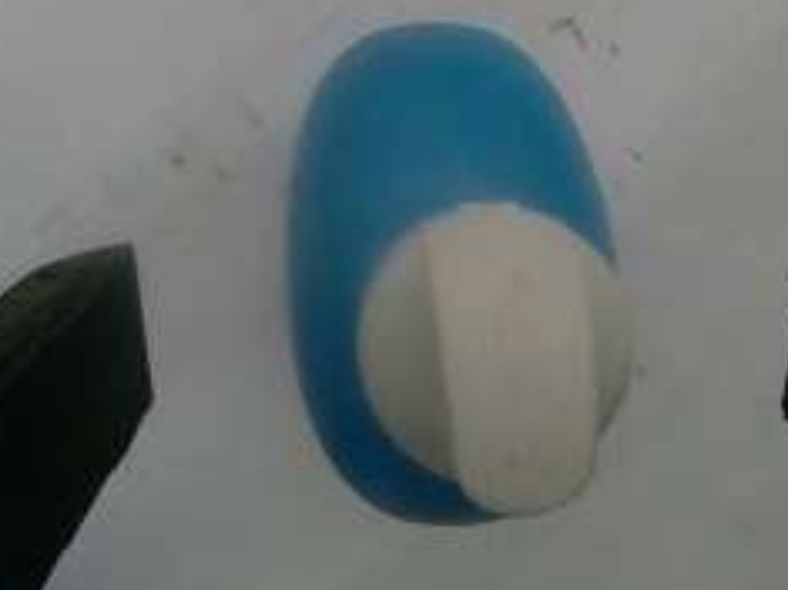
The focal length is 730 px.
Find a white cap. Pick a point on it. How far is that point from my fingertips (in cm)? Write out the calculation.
Where the fingertips would meet: pixel (454, 277), depth ≈ 11.4 cm
White cap: pixel (494, 320), depth ≈ 7.7 cm
Ahead = object depth − fingertip depth = 7.7 − 11.4 = -3.7 cm
Right of the fingertips ≈ 0.1 cm
Down from the fingertips ≈ 0.2 cm
Total distance = √(ahead² + right² + down²) = √((-3.7)² + 0.1² + 0.2²) = 3.7 cm
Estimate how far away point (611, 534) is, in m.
0.281
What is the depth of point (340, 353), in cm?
9.6
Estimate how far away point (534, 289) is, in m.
0.078
